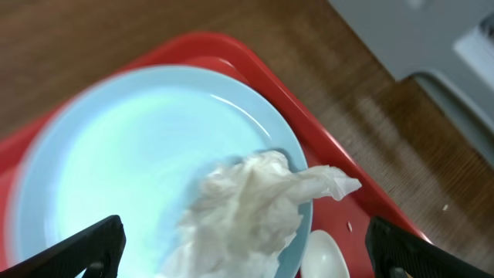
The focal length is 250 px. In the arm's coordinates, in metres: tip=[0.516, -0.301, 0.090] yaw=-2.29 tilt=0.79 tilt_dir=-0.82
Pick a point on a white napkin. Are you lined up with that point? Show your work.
White napkin: at (239, 224)
Where the gripper would land if it went straight down: (236, 227)
Gap right in the image: about 0.003 m
Gap up in the image: about 0.001 m
Image right, in the arm's axes = (cos(yaw), sin(yaw)) = (cos(-2.29), sin(-2.29)) = (-0.659, -0.752)
Image up, in the arm's axes = (-sin(yaw), cos(yaw)) = (0.752, -0.659)
Move = gap right * image right + gap up * image up = 0.003 * (-0.659, -0.752) + 0.001 * (0.752, -0.659) = (-0.001, -0.003) m
Target = tip + move = (0.516, -0.301) + (-0.001, -0.003) = (0.515, -0.304) m
Length of the move = sqrt((-0.001)^2 + (-0.003)^2) = 0.003 m
Lined up (within 0.02 m)? 0.003 < 0.02, so yes
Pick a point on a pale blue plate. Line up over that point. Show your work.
Pale blue plate: at (168, 120)
Where the gripper would land if it went straight down: (236, 227)
Gap right in the image: about -0.050 m
Gap up in the image: about 0.074 m
Image right, in the arm's axes = (cos(yaw), sin(yaw)) = (cos(-2.29), sin(-2.29)) = (-0.659, -0.752)
Image up, in the arm's axes = (-sin(yaw), cos(yaw)) = (0.752, -0.659)
Move = gap right * image right + gap up * image up = -0.050 * (-0.659, -0.752) + 0.074 * (0.752, -0.659) = (0.089, -0.011) m
Target = tip + move = (0.516, -0.301) + (0.089, -0.011) = (0.605, -0.312) m
Length of the move = sqrt(0.089^2 + (-0.011)^2) = 0.090 m
Lined up to begin with (within 0.02 m)? 0.090 >= 0.02, so no
